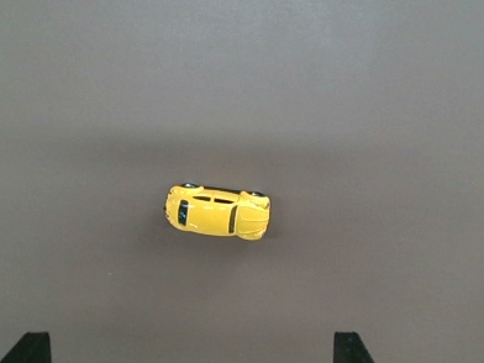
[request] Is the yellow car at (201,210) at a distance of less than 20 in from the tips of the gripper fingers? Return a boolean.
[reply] True
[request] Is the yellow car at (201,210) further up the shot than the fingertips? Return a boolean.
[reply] True
